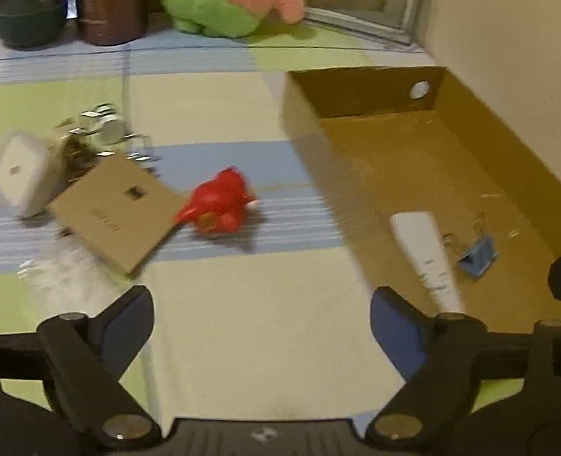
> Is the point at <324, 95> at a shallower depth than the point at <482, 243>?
no
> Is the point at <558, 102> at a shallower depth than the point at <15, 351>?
no
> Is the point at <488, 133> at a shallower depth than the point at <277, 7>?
yes
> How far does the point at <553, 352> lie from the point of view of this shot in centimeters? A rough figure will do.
approx. 9 centimetres
